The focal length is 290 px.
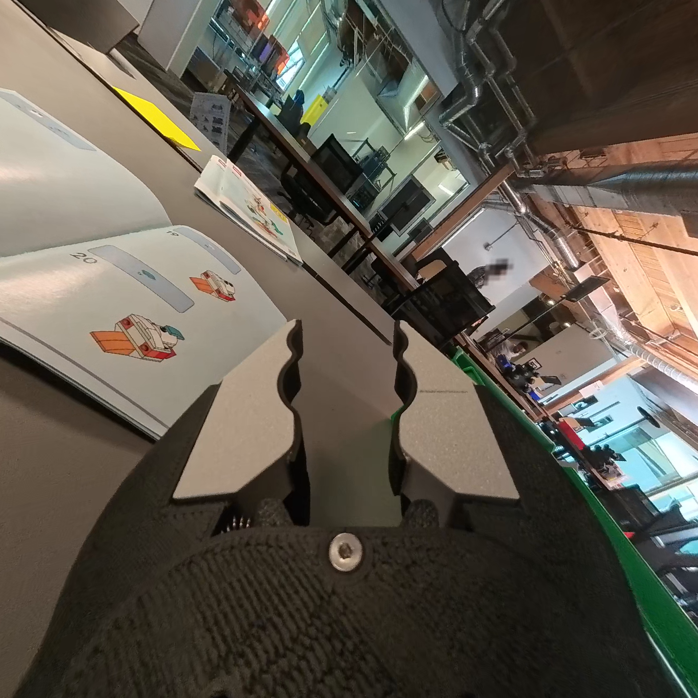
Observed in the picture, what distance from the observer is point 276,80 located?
482.6cm

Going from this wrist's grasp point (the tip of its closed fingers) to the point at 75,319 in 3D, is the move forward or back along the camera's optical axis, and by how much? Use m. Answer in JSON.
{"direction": "back", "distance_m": 0.027}

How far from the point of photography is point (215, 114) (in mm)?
1915

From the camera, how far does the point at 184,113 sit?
124.64 inches

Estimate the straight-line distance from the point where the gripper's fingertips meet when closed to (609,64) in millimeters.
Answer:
4730

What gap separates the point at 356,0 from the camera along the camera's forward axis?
14.856 feet

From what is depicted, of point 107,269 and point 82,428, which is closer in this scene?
point 82,428

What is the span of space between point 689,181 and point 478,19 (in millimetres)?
2606

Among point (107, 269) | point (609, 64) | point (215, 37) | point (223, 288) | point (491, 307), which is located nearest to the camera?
point (107, 269)

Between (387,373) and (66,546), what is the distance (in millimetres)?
345

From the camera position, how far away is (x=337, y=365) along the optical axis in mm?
303

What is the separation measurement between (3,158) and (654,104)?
13.388 ft

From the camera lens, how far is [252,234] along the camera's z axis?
0.361m

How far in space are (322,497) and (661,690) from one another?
0.505 ft

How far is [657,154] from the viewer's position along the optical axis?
2.968 metres

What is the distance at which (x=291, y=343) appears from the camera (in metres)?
0.118

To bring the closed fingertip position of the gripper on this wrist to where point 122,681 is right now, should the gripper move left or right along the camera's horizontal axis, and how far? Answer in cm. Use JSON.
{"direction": "left", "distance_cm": 2.9}

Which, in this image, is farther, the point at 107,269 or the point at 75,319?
the point at 107,269

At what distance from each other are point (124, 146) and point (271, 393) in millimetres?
329

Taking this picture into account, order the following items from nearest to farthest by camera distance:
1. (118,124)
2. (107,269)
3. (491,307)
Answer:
(107,269) → (118,124) → (491,307)

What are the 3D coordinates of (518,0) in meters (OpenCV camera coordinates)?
(1.735, -3.569, 3.003)

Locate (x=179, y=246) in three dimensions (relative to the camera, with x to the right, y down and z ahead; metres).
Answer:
(-0.123, -0.074, 0.212)

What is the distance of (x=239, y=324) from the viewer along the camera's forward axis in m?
0.213

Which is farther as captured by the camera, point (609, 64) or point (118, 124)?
point (609, 64)

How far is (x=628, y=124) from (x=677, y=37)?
0.604 m

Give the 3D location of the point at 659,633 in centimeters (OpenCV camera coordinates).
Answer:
(24.1, 22.1, 22.7)

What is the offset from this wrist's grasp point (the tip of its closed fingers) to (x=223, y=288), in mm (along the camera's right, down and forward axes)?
(-94, -32, 67)
